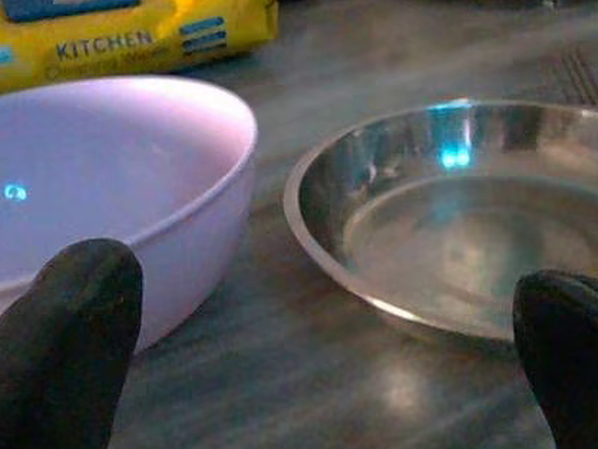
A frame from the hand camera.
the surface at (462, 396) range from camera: 16.3 centimeters
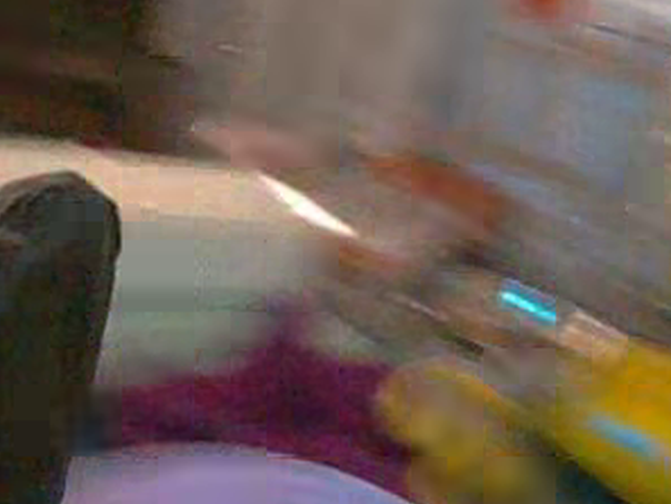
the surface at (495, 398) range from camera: 44.7 centimeters
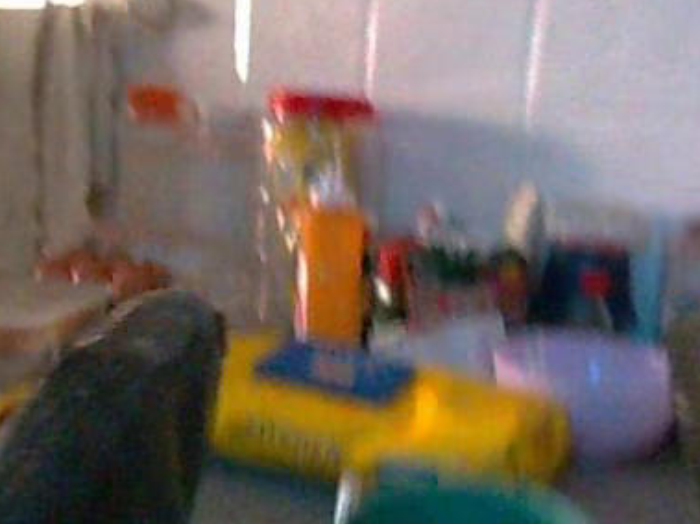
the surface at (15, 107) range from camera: 108.3 centimeters
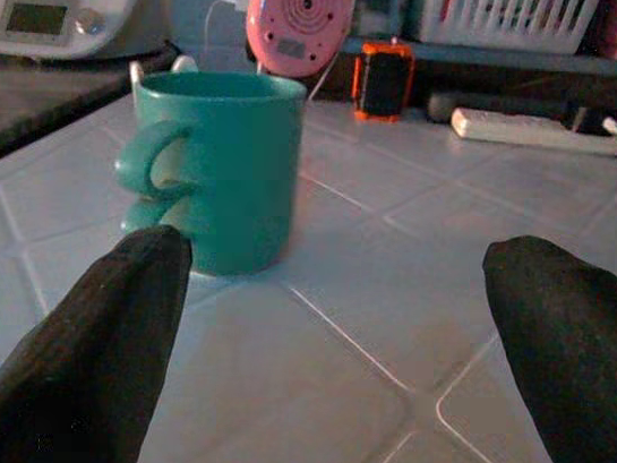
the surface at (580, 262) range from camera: 8.2 centimeters
